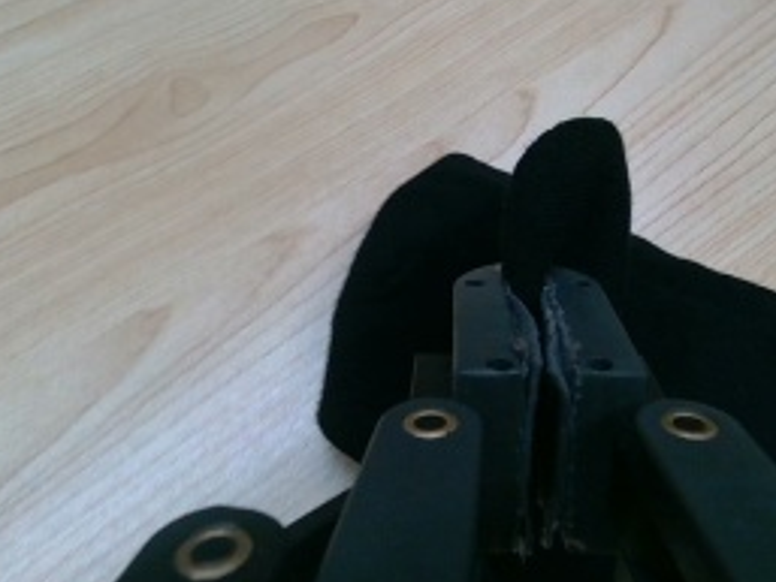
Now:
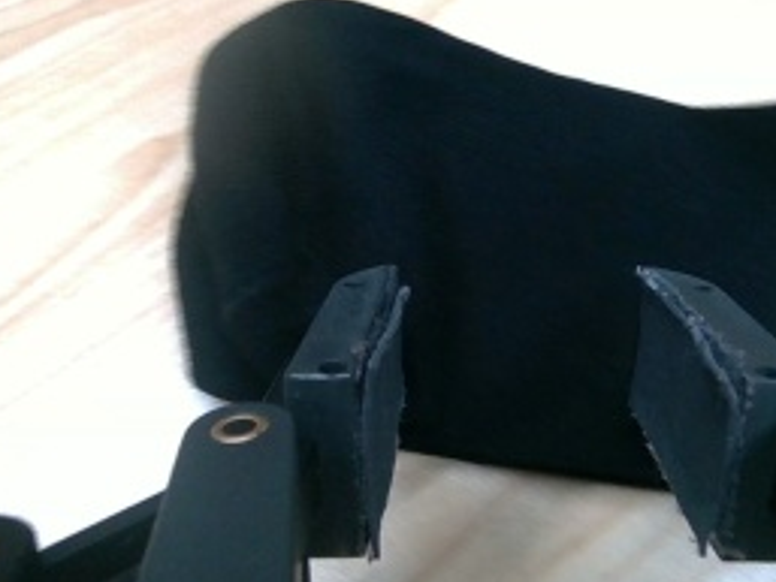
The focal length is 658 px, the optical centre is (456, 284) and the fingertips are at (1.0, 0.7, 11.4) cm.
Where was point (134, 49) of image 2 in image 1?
[118, 211]
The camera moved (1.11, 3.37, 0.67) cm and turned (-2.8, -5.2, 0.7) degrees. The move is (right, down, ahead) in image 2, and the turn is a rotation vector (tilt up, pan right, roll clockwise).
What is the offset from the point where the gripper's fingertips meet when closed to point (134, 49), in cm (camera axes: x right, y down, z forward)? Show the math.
Match in image 1: (118, 211)
Lens distortion: small
With the camera's turn undone = (118, 211) rotated by (2.8, 5.2, -0.7) degrees = (187, 186)
Shift in y = 186 - 49 = 137 px
Pixels from centre = 186 - 284 = -98 px
Depth = (focal length · move down - pixels from centre · move ahead) / shift = (658 · 3.37 - (-98) · 0.67) / 137 = (2217.46 - (-65.66)) / 137 = 2283.12 / 137 = 16.7 cm
Right of the camera = (x - centre x) · depth / focal length = (134 - 456) · 16.7 / 658 = -8.2 cm
Down from the camera = (y - centre y) · depth / focal length = (49 - 284) · 16.7 / 658 = -6.0 cm
From the fingertips = (right, down, depth) - fingertips = (-8.2, -6.0, 16.7) - (1.0, 0.7, 11.4) = (-9.2, -6.7, 5.3) cm
Between the fingers? no
